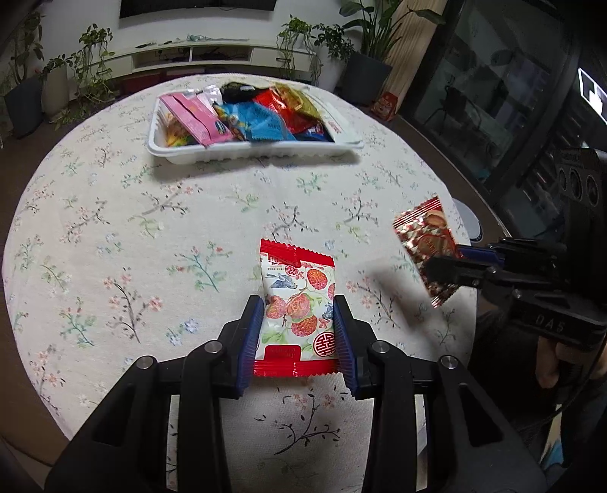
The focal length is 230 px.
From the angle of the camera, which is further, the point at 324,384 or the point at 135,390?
the point at 324,384

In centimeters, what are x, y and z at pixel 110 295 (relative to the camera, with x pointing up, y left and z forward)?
(-3.8, 13.6, 13.0)

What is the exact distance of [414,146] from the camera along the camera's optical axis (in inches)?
69.03

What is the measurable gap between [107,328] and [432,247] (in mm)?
232

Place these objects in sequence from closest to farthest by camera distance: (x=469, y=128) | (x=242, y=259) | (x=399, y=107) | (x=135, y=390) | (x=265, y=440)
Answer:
(x=135, y=390) → (x=265, y=440) → (x=242, y=259) → (x=469, y=128) → (x=399, y=107)

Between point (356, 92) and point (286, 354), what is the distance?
7.658 feet

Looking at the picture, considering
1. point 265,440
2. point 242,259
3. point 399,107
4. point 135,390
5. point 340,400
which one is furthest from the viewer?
point 399,107

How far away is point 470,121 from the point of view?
5.644 feet

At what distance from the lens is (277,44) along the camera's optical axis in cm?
137.2

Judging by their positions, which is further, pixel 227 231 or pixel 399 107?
pixel 399 107

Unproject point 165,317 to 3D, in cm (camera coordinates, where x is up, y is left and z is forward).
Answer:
(-5.0, 8.8, 13.5)

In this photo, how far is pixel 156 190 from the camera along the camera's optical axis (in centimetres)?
19.7

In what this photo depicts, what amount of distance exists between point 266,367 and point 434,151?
7.916 ft

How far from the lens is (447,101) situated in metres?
1.862

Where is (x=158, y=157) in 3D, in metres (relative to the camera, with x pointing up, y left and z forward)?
(0.099, 0.160, 0.226)

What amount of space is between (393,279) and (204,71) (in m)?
2.103

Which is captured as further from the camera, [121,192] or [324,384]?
[121,192]

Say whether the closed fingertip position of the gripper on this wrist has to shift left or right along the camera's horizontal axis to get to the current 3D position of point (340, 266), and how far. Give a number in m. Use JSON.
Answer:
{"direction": "right", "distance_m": 0.038}

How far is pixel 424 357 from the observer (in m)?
0.157

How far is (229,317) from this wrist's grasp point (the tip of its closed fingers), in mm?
50

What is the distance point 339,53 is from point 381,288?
84.40 inches

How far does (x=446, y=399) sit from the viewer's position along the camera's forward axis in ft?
0.159

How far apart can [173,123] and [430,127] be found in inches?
112.12

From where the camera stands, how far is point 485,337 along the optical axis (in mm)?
182

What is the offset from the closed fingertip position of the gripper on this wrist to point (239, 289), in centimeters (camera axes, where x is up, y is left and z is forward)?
(0.2, 4.0, 3.2)

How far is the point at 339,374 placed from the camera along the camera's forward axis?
0.454 ft

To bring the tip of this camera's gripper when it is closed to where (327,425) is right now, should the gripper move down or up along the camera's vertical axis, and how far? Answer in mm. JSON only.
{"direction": "down", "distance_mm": 77}
